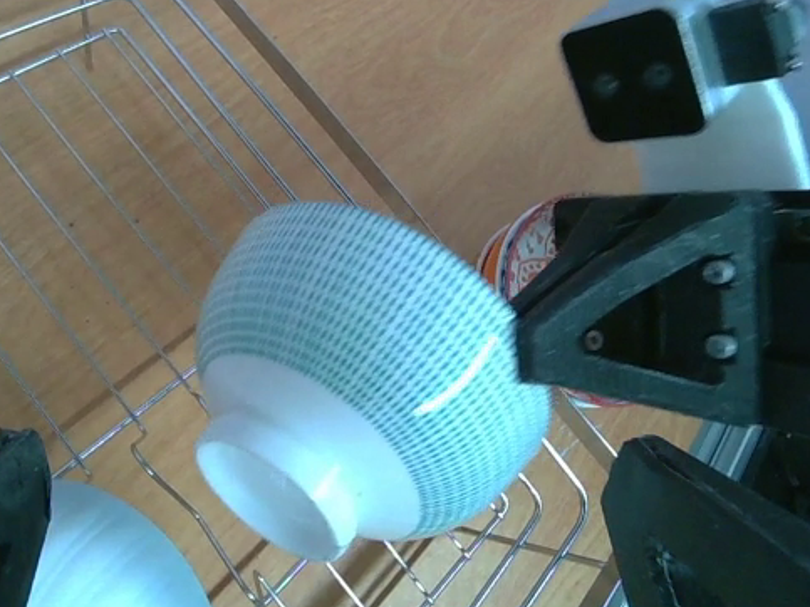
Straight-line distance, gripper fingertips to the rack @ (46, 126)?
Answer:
Approx. 34.9 cm.
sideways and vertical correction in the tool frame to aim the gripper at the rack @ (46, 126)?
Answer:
16.9 cm to the left, then 3.7 cm down.
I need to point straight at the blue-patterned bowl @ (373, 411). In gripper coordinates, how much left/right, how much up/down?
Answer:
1.1 cm to the right, then 3.3 cm down.
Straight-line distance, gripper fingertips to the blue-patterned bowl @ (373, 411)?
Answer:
Approx. 6.3 cm.
